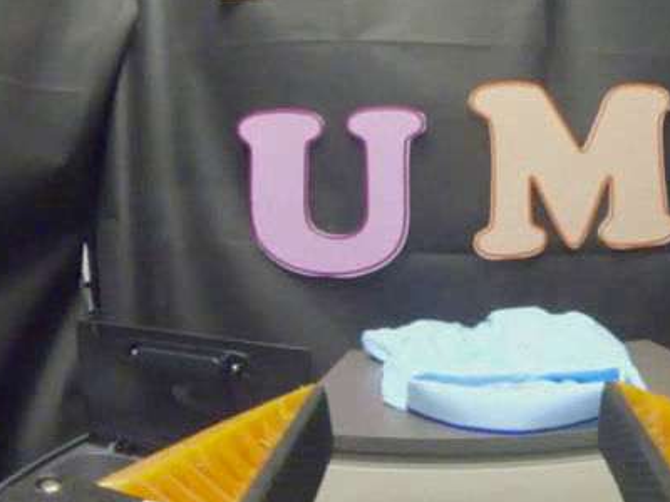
How far does the dark lid located at (193, 380) sit from the spot at (193, 360)?

3.5 cm

Tell me the distance from the viewpoint to the dark lid located at (193, 380).

66.8 cm

farther from camera: the spot at (448, 151) than the spot at (193, 360)? (Y/N)

Y

Camera distance of the spot at (231, 194)?

88.9 cm

